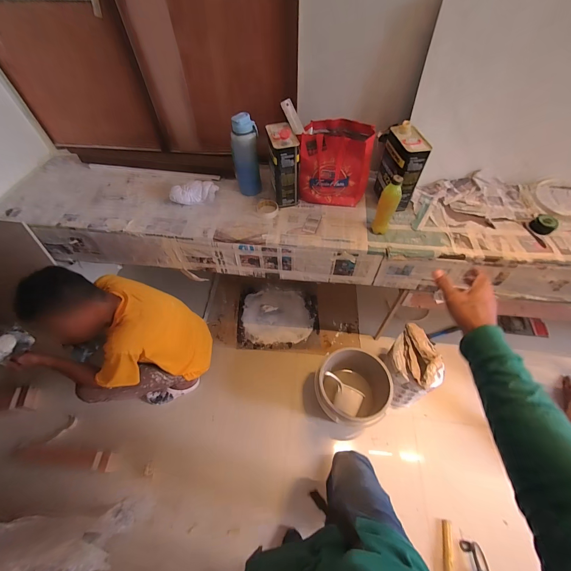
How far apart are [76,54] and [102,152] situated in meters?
0.360

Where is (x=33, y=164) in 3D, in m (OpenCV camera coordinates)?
(-1.206, -0.578, 1.297)

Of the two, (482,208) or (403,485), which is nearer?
(482,208)

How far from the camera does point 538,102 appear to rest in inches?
40.02

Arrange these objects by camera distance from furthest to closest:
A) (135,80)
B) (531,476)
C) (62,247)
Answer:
(62,247) > (135,80) > (531,476)

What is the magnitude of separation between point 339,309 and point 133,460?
1.397 m

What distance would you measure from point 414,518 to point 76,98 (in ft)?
7.556

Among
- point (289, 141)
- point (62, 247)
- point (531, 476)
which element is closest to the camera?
point (531, 476)

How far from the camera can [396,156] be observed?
95.6 cm

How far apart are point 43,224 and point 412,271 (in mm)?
1468

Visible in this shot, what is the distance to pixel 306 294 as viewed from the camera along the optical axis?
1.830m

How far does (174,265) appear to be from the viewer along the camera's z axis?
1.175m

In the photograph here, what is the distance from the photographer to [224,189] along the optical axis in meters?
1.138

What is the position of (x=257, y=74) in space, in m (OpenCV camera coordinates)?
(-0.100, -0.756, 0.972)

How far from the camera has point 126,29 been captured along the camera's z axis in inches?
37.26

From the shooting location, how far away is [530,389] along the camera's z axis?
36.6 centimetres

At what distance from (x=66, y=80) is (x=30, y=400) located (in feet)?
5.155

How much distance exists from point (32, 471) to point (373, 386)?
5.631ft

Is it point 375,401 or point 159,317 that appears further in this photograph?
point 375,401

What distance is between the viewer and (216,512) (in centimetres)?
118.1

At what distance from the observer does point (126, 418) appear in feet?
4.790

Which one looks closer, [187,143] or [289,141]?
[289,141]

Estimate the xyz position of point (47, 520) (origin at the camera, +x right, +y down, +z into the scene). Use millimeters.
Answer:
(-856, 845, 973)
